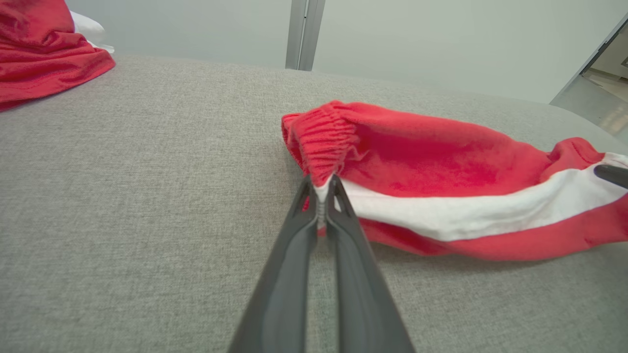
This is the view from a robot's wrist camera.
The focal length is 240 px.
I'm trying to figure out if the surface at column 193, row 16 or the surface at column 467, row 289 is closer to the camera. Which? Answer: Looking at the surface at column 193, row 16 and the surface at column 467, row 289, the camera sits closer to the surface at column 467, row 289.
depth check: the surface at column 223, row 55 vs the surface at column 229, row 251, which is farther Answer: Between the surface at column 223, row 55 and the surface at column 229, row 251, the more distant from the lens is the surface at column 223, row 55.
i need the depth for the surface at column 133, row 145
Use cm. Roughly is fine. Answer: The camera sees the surface at column 133, row 145 at a depth of 17 cm.
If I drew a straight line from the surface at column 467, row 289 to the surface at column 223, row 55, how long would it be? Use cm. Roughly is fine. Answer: The estimated distance from the surface at column 223, row 55 to the surface at column 467, row 289 is 64 cm.
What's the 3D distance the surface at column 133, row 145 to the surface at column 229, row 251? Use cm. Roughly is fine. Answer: From the surface at column 133, row 145 to the surface at column 229, row 251 it is 11 cm.
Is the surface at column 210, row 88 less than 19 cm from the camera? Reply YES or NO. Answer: NO
